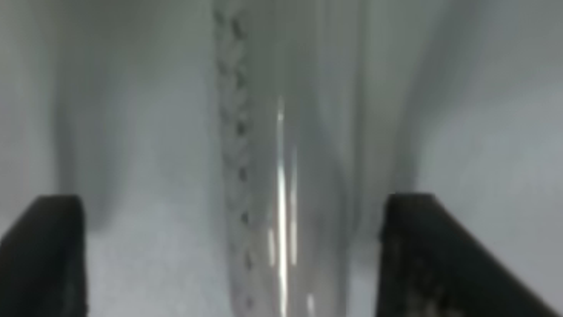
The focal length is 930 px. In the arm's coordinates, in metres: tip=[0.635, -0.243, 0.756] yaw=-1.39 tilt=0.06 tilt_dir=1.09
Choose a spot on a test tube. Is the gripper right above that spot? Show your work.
Test tube: pixel (279, 36)
Spot straight below the gripper: (221, 218)
Offset right in the image ~ 0.006 m
Offset up in the image ~ 0.027 m
Image right, in the arm's axes = (cos(yaw), sin(yaw)) = (cos(-1.39), sin(-1.39)) = (0.180, -0.984)
Image up, in the arm's axes = (-sin(yaw), cos(yaw)) = (0.984, 0.180)
Move = offset right * image right + offset up * image up = 0.006 * (0.180, -0.984) + 0.027 * (0.984, 0.180) = (0.028, -0.001) m
Target = tip + move = (0.635, -0.243) + (0.028, -0.001) = (0.663, -0.244) m
Length of the move = sqrt(0.028**2 + (-0.001)**2) = 0.028 m
Lined up (within 0.02 m)? 0.028 >= 0.02, so no
